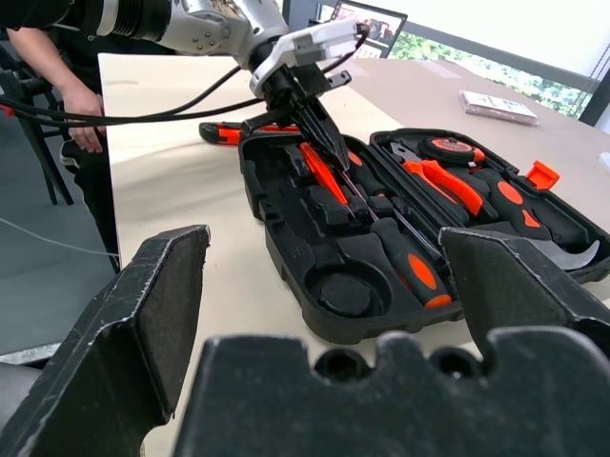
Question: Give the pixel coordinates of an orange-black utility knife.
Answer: <222, 133>

